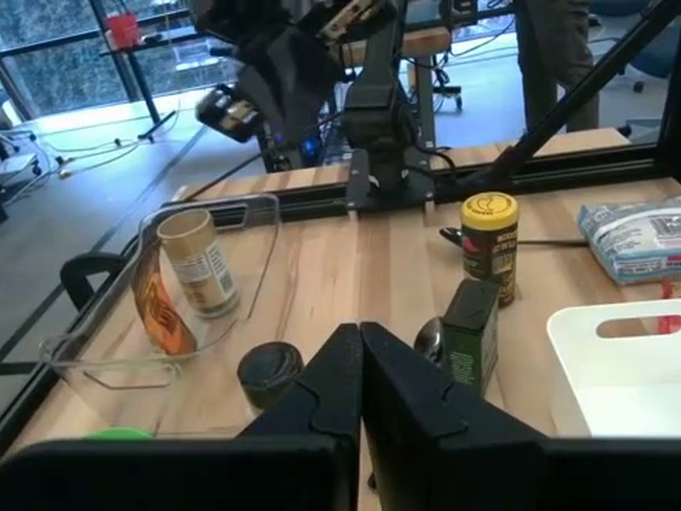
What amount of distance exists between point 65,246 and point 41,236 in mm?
357

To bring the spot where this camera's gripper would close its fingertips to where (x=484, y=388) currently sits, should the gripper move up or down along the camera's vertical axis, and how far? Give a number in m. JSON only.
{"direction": "down", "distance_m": 0.087}

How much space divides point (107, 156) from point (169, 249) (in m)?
4.286

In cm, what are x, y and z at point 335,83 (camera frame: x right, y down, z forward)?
(-0.4, -13.3, 35.7)

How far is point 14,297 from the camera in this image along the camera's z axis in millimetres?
2403

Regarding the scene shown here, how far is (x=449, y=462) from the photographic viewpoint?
5.4 cm

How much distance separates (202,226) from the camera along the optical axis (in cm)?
47.6

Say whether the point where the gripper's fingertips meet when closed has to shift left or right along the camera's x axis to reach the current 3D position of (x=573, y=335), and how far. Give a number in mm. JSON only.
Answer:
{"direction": "right", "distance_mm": 161}

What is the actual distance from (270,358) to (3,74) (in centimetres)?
545.5

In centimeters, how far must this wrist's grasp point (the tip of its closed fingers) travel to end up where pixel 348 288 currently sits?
42.2

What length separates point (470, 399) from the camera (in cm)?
6.9

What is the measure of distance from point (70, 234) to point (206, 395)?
3012 mm

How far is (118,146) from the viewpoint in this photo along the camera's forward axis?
168.25 inches

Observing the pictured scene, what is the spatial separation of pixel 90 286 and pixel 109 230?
8.162 ft

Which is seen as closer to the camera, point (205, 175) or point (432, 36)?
point (432, 36)

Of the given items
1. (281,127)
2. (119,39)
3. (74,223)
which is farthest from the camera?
(119,39)

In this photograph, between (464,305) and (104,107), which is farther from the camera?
(104,107)

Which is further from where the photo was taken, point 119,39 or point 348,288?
point 119,39

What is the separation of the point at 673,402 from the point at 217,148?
370.9cm

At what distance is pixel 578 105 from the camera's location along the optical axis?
1.776ft

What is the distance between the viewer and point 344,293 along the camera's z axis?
52.5 cm

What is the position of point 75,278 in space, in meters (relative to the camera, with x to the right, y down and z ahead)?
(-0.369, 0.033, 0.623)

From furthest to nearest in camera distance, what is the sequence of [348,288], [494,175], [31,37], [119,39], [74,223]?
[31,37]
[119,39]
[74,223]
[494,175]
[348,288]

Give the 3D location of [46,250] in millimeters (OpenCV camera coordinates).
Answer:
(-1860, -31, 2807)

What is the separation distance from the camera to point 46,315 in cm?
220.2

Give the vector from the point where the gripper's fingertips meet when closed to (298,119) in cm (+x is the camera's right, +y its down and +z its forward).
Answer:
(-3.6, -11.8, 22.2)

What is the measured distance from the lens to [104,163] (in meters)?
4.010
